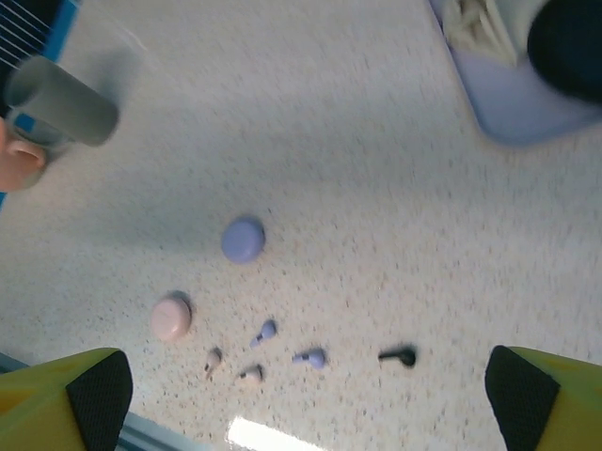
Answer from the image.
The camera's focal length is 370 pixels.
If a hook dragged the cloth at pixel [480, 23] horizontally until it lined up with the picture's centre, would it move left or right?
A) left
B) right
A
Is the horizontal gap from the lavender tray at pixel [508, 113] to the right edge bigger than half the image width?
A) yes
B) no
B
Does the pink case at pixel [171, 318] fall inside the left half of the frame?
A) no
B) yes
B
